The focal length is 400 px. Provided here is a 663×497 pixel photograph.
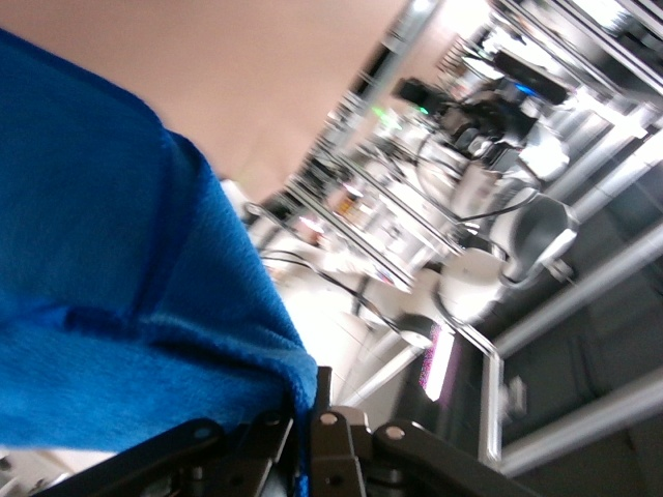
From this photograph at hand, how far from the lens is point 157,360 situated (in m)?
0.13

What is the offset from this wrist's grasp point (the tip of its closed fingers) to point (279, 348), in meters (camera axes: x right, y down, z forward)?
(-0.009, -0.029, -0.023)

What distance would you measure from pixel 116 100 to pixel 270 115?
920 mm

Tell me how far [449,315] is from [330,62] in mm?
813

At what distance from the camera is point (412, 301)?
0.77 metres

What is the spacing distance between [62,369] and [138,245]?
4.6 centimetres

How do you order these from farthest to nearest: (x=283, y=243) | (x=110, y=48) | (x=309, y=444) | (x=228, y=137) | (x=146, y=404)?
(x=283, y=243)
(x=228, y=137)
(x=110, y=48)
(x=146, y=404)
(x=309, y=444)

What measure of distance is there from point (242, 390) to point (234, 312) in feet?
0.09

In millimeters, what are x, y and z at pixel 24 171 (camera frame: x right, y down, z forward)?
(-113, -30, 145)

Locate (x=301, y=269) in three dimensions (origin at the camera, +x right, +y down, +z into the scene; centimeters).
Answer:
(-7.6, 3.9, 93.2)

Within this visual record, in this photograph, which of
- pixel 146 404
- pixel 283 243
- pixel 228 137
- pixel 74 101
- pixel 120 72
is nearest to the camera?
pixel 146 404

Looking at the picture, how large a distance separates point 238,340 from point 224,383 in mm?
15

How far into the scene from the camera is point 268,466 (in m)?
0.09

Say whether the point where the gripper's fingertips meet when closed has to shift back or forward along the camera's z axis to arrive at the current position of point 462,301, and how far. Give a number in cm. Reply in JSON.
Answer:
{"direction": "forward", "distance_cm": 51.5}

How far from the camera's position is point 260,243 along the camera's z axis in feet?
3.36

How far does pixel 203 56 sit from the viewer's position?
63.5 cm

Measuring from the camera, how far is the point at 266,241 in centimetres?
102.9

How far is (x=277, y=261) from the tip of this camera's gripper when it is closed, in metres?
0.84

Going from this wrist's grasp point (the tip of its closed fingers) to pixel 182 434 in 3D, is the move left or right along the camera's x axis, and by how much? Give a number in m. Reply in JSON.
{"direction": "left", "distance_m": 0.031}

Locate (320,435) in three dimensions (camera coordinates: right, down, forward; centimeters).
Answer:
(-0.4, 5.0, 11.0)

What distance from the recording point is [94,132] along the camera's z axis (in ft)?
0.53

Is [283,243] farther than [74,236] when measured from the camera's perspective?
Yes

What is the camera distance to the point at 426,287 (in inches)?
29.56

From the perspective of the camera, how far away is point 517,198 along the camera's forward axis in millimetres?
571

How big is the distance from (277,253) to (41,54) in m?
0.86

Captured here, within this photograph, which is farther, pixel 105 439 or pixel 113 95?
pixel 113 95

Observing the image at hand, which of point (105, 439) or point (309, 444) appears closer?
point (309, 444)
